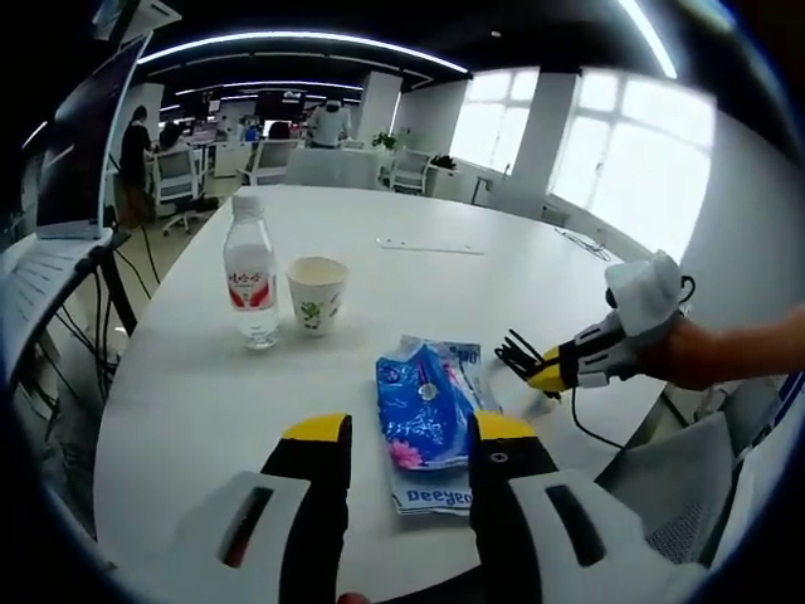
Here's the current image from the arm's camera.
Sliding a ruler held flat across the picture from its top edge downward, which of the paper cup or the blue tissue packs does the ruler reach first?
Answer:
the paper cup
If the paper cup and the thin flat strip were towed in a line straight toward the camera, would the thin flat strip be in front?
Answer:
no
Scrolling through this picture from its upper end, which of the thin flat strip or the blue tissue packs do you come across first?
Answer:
the thin flat strip
